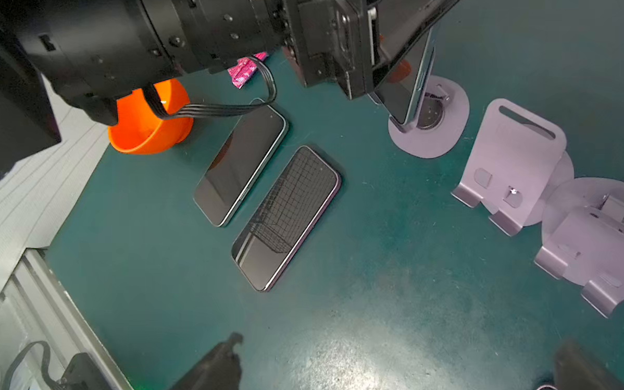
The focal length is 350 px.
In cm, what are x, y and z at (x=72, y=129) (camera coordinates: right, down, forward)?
(-35.4, -10.0, 63.9)

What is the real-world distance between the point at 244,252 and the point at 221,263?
0.127 ft

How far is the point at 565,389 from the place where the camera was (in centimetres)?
7.9

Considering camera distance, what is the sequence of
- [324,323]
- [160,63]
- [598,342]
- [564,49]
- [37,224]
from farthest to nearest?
[37,224], [324,323], [564,49], [598,342], [160,63]

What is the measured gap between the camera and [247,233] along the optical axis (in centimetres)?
44.1

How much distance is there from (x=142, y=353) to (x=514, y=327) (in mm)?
431

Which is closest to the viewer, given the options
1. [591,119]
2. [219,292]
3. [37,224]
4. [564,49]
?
[591,119]

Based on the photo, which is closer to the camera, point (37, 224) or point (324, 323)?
point (324, 323)

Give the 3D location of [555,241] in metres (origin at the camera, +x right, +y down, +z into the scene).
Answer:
(0.170, 0.031, 0.218)

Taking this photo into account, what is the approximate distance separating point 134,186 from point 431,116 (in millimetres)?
446

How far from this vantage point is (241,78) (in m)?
0.49

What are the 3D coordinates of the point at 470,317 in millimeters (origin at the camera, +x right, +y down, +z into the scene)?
(136, 99, 289)

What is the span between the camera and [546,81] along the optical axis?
0.922 ft

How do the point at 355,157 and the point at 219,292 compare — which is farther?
the point at 219,292

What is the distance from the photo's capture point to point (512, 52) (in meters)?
0.30

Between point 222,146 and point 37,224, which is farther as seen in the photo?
point 37,224

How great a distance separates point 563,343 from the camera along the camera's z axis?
0.25 meters

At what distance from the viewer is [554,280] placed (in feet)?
0.84

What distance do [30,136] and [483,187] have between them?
26.1 cm

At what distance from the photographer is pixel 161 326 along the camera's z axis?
492 millimetres

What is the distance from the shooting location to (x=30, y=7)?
6.80 inches

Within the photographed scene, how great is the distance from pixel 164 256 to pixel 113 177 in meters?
0.18

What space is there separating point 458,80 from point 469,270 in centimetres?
17.8
